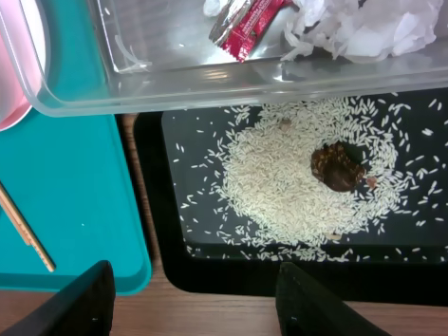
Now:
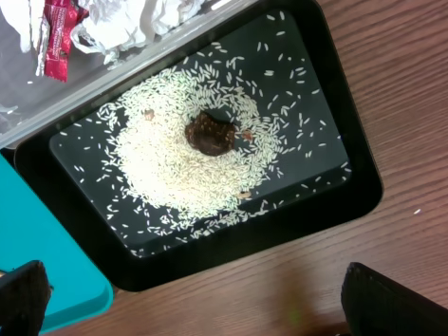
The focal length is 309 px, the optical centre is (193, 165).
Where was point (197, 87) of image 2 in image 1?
[348, 118]
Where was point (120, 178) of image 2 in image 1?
[217, 174]
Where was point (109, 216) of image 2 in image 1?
[184, 205]
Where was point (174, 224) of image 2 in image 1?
[246, 238]
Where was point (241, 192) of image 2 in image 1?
[333, 233]
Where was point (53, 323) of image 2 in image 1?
hidden
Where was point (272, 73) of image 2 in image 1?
[430, 133]
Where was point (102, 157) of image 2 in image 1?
[210, 146]
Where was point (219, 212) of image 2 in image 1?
[299, 243]
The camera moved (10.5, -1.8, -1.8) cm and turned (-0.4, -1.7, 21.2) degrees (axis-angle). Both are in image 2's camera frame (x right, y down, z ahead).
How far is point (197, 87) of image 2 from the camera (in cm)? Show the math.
In image 1: (348, 118)
Lens distortion: small
Corrected for the turn = (348, 118) rotated by (0.4, 1.7, -21.2) degrees = (331, 60)
Shift in x = 331 - 197 = 134 px
Pixels from centre = 331 - 193 = 138 px
Depth = (focal length * move right - pixels from centre * move ahead) / shift = (309 * 10.5 - 138 * (-1.8)) / 134 = (3244.5 - (-248.4)) / 134 = 3492.9 / 134 = 26.1 cm
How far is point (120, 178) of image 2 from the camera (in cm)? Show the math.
In image 1: (217, 174)
Lens distortion: small
Corrected for the turn = (217, 174) rotated by (0.4, 1.7, -21.2) degrees = (227, 161)
Shift in x = 227 - 120 = 107 px
Pixels from centre = 227 - 193 = 34 px
Depth = (focal length * move right - pixels from centre * move ahead) / shift = (309 * 10.5 - 34 * (-1.8)) / 107 = (3244.5 - (-61.2)) / 107 = 3305.7 / 107 = 30.9 cm
